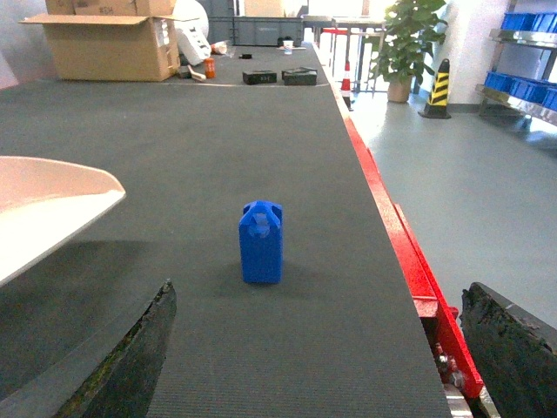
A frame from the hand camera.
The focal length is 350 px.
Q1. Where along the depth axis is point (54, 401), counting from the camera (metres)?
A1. about 0.058m

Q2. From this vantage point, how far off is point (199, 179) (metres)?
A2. about 0.672m

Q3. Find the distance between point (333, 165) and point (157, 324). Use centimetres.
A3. about 67.5cm

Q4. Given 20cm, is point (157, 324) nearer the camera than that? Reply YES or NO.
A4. YES

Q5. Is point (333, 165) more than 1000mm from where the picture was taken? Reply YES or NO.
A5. NO

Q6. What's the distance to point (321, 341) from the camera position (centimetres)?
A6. about 34.1cm

